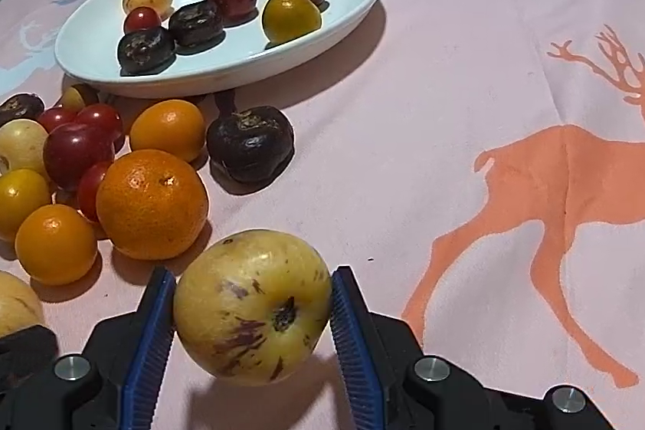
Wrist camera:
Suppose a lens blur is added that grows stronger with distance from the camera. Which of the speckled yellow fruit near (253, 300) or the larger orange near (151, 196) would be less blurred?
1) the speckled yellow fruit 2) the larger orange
1
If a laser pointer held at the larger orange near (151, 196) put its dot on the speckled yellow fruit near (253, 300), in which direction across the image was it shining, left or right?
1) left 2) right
2
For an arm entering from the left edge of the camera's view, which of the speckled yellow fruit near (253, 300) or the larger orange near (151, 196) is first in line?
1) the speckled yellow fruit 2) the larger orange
2
